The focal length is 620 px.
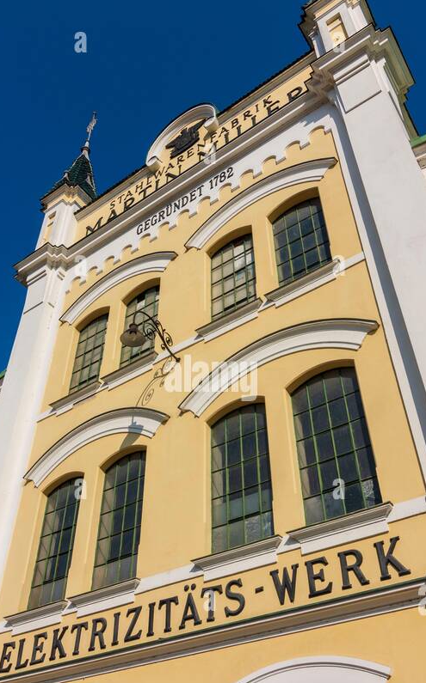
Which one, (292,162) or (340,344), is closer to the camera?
(340,344)

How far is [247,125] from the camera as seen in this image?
12541mm

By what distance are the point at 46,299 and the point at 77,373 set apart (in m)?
2.42

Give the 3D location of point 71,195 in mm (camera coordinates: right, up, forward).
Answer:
(-3516, 3584, 15937)

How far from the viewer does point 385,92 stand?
9750 millimetres

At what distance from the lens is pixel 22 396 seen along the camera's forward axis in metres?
11.5

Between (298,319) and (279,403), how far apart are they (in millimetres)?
1319

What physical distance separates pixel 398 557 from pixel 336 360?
263 centimetres

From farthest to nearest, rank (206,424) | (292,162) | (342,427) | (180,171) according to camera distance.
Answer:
(180,171) → (292,162) → (206,424) → (342,427)

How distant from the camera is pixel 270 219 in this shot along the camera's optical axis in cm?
1041

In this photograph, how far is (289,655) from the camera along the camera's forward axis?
561cm

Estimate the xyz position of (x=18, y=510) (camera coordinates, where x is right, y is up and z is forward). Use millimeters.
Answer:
(-3203, -2785, 9889)

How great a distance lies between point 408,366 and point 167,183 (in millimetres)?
7866

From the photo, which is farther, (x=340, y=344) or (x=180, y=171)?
(x=180, y=171)

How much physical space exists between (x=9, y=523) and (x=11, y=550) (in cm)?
54

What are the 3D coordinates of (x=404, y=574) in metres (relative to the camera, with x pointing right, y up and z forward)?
(1.76, -2.13, 5.45)

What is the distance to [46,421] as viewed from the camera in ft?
36.3

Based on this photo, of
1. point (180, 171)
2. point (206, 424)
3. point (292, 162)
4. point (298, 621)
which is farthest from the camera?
point (180, 171)

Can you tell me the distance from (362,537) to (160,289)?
21.6 feet

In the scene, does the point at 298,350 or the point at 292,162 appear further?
the point at 292,162

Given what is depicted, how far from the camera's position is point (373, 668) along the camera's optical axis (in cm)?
505

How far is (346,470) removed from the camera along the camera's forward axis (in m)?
6.67

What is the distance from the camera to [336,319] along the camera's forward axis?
25.5ft
